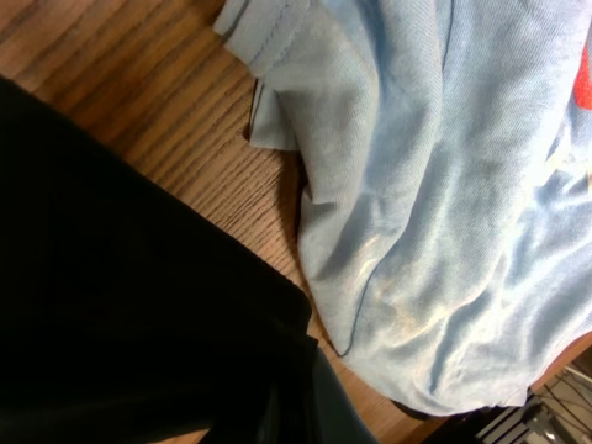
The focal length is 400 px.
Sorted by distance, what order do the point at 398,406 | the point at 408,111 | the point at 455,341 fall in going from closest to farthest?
the point at 408,111 → the point at 455,341 → the point at 398,406

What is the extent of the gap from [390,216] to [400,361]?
3.23 inches

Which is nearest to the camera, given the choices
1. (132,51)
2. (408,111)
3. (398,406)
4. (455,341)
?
(132,51)

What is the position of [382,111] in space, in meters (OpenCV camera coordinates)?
(0.032, -0.041, 0.148)

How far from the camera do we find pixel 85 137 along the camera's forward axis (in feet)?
0.407

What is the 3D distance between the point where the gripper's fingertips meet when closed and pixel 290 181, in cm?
8.4

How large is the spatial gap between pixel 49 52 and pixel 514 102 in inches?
6.05

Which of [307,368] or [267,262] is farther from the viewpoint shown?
[267,262]

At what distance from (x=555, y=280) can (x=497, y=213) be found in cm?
9.7

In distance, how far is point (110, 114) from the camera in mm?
128

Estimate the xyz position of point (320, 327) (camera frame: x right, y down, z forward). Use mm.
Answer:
(12, 53, 203)

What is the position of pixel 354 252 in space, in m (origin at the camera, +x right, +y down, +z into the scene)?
(0.025, 0.013, 0.172)

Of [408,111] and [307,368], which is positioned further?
[408,111]

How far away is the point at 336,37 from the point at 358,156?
3.8 centimetres

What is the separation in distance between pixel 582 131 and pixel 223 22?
0.158m

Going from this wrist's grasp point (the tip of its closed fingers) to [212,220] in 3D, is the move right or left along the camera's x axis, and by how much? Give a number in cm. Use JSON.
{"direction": "left", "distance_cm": 3.1}

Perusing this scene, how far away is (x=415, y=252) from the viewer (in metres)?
0.176

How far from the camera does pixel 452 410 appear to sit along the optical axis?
24.8 centimetres

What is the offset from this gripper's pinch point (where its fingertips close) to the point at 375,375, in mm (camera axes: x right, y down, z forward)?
(42, 43, 107)

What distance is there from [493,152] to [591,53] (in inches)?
2.05

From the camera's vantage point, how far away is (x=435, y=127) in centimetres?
14.5

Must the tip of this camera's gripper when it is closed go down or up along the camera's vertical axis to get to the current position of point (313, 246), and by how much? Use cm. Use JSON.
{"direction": "up", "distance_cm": 2.5}

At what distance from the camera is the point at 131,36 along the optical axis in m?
0.120

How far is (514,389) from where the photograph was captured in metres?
0.252

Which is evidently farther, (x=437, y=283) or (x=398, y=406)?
(x=398, y=406)

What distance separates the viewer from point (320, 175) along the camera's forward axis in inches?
5.34

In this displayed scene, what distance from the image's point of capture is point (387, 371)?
0.662ft
